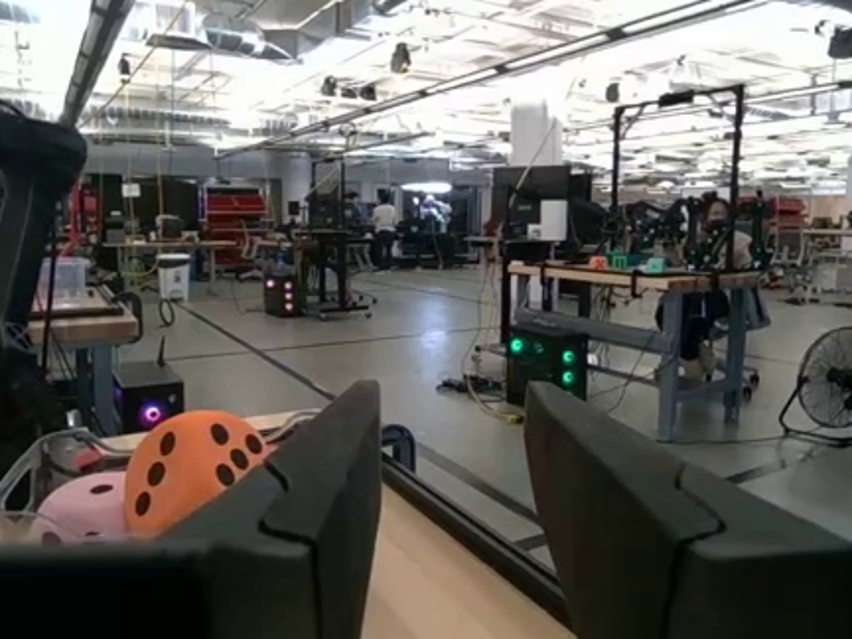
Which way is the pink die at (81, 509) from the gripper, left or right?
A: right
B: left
B
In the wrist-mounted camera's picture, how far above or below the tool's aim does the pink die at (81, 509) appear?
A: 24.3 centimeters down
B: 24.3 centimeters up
A
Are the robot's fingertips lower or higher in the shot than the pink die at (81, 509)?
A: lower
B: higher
B
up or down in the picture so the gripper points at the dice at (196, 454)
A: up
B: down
B
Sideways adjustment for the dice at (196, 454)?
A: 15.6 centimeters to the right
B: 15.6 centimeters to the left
B
